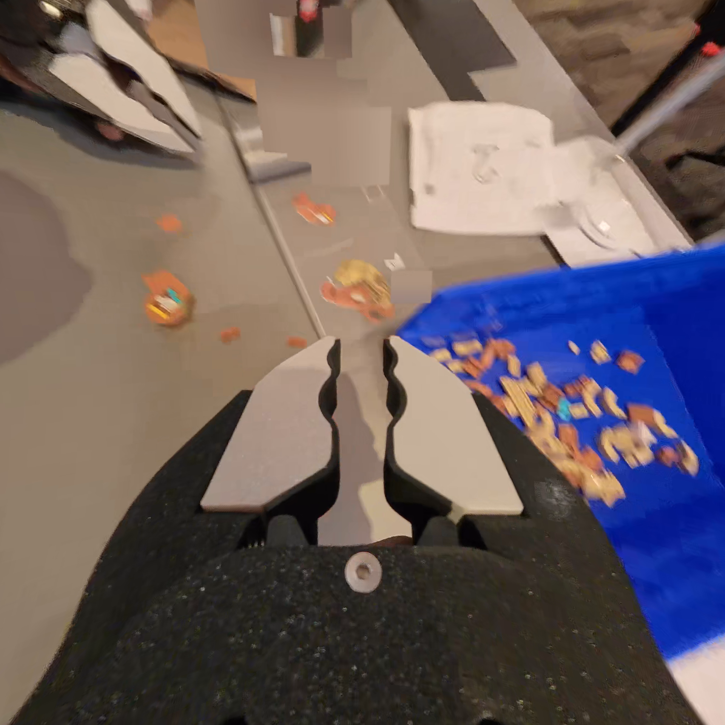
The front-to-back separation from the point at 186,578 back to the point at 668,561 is 6.1 inches.
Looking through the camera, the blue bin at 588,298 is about 9.9 inches away.
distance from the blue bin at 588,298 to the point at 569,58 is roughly 101.4 inches
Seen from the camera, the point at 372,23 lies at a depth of 15.5 inches.
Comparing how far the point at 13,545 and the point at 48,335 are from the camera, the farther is the point at 48,335.
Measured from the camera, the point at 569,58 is 71.4 inches away.
